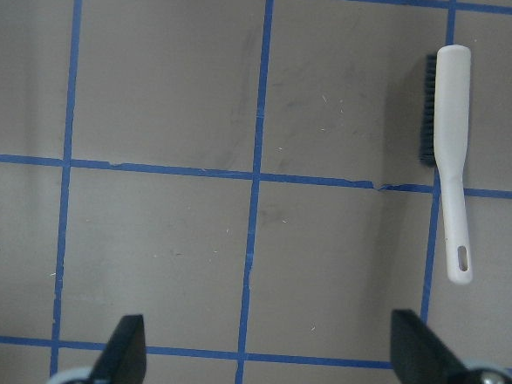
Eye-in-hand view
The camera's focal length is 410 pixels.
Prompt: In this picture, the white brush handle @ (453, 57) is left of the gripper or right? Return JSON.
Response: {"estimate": "right"}

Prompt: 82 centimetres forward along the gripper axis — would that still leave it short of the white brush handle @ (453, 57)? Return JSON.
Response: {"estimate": false}

